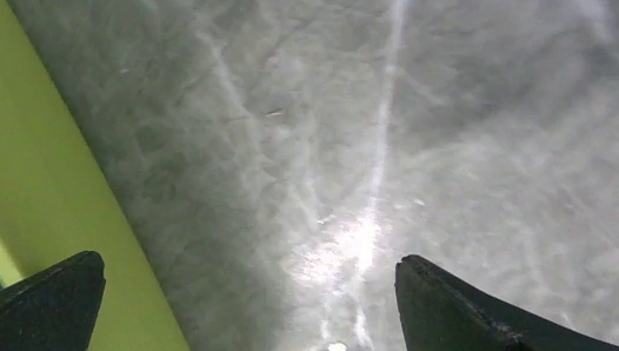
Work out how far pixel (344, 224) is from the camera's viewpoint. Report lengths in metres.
Depth: 0.197 m.
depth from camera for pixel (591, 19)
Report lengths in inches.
Depth: 6.1 in.
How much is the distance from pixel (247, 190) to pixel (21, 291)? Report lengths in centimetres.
About 10.4 cm apart.
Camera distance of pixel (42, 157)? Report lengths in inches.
6.5 in.
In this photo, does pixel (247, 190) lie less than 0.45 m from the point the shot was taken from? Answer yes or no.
yes
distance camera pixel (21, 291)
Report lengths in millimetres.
Looks like 103 mm.
